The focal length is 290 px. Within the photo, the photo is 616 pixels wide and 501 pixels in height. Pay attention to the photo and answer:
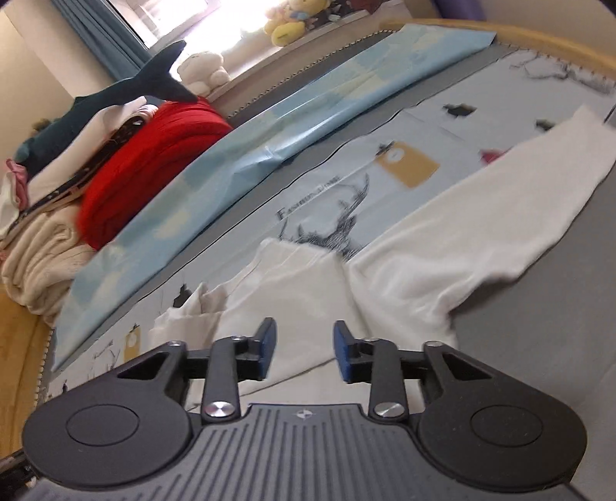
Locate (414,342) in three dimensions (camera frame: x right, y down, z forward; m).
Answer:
(0.096, 0.073, 0.233)

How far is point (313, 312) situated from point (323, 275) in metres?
0.043

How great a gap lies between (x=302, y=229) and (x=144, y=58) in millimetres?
1728

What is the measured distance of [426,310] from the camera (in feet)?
0.804

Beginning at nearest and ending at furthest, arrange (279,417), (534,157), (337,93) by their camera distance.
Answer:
1. (279,417)
2. (534,157)
3. (337,93)

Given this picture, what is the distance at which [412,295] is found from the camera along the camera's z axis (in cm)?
26.6

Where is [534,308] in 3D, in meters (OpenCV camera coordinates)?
(0.201, 0.044, 0.190)

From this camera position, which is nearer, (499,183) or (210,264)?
(499,183)

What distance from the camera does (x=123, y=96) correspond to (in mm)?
675

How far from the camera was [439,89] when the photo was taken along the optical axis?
463 mm

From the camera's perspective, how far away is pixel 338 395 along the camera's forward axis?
0.243 meters

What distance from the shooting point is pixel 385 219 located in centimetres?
34.7

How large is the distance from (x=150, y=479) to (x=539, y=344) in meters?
0.264

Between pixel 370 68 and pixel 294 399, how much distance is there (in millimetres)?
779

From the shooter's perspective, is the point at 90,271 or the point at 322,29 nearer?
the point at 90,271

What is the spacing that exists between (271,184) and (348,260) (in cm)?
29.6

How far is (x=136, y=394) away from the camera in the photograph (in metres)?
0.056

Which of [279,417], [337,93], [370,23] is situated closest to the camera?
[279,417]

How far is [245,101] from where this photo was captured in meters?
1.072

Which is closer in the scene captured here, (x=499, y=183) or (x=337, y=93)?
(x=499, y=183)

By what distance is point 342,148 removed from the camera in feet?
1.619

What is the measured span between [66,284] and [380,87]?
1.143 metres

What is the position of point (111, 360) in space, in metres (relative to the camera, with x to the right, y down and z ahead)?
(-0.429, 0.224, 0.502)
